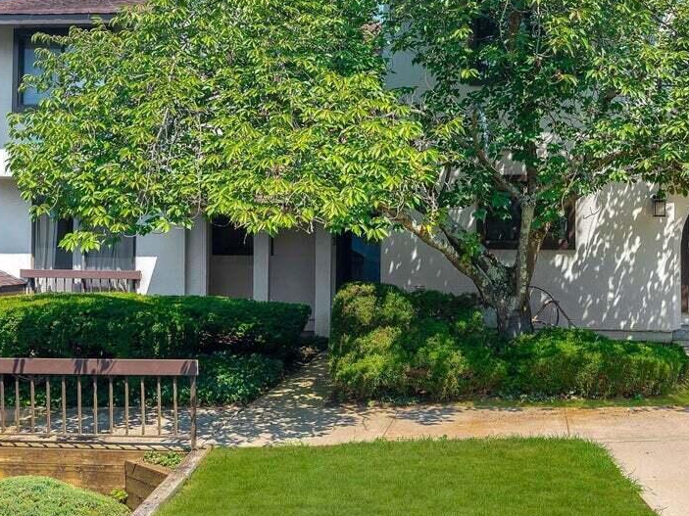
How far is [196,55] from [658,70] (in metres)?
5.32

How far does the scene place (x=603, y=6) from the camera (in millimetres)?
9549

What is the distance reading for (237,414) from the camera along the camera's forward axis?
1114 centimetres

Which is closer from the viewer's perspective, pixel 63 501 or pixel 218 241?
pixel 63 501

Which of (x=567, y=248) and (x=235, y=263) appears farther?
(x=235, y=263)

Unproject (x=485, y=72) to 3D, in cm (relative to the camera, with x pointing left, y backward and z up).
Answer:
(-188, -1139, 247)

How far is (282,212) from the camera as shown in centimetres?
889

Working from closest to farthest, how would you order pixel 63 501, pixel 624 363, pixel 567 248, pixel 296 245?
pixel 63 501 → pixel 624 363 → pixel 567 248 → pixel 296 245

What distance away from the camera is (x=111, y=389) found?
8765mm

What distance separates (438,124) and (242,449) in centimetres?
441

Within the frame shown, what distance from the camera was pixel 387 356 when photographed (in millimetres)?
11315

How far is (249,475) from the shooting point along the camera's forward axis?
8249mm

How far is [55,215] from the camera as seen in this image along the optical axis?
10731mm

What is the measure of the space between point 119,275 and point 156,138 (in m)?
6.39

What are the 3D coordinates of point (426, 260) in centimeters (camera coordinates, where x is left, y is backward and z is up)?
(-141, -1485, -4)

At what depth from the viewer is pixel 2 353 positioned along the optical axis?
1275 cm

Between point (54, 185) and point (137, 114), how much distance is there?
1289mm

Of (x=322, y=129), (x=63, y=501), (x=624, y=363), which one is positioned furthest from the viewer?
(x=624, y=363)

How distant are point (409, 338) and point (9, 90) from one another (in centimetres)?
888

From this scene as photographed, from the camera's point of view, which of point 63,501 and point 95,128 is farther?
point 95,128

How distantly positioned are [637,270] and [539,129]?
4.83 m

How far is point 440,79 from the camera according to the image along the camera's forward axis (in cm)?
1152

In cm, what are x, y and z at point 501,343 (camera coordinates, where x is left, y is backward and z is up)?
(-212, -1179, -113)
